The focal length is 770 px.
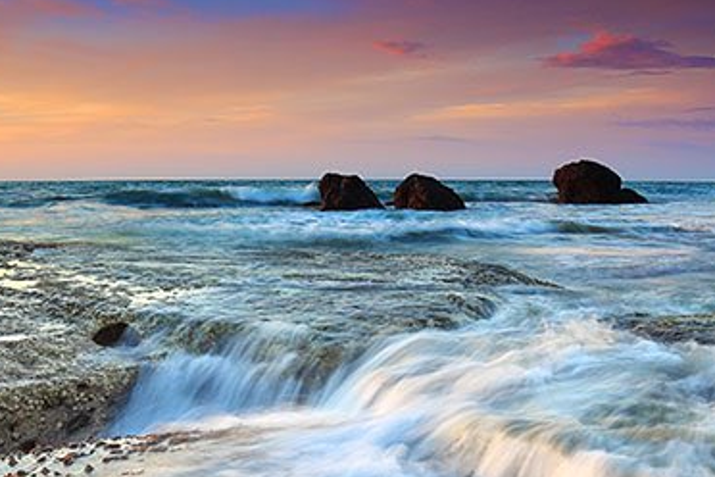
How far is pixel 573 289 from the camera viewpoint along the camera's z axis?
39.7 feet

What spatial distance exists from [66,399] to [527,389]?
3626mm

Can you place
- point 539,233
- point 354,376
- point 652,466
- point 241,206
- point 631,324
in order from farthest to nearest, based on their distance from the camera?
1. point 241,206
2. point 539,233
3. point 631,324
4. point 354,376
5. point 652,466

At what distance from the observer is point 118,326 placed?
8.00 metres

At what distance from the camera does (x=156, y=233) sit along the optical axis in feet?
72.6

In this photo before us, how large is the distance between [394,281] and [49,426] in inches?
264

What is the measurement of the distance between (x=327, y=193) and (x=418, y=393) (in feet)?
105

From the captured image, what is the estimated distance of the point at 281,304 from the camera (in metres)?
9.35

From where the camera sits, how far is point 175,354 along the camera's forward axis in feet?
23.7

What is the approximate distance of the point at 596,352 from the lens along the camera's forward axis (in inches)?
283

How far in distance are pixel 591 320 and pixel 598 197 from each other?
38.0 m

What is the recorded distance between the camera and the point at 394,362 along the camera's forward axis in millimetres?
6809

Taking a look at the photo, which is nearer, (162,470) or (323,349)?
(162,470)

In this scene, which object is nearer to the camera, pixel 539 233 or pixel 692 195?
pixel 539 233

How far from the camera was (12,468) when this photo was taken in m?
4.38

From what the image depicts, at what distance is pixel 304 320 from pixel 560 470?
4.38 metres

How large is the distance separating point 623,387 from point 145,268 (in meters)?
8.78

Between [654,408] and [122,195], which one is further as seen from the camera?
[122,195]

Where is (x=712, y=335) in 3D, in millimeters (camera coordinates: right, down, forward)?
(3420, 984, 7980)

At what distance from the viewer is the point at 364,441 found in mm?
5315

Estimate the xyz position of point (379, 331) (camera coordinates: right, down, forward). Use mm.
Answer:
(207, 946, 7788)

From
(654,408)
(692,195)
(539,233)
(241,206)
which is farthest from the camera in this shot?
(692,195)

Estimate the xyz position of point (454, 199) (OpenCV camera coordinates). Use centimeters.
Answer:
(438, -170, 3747)
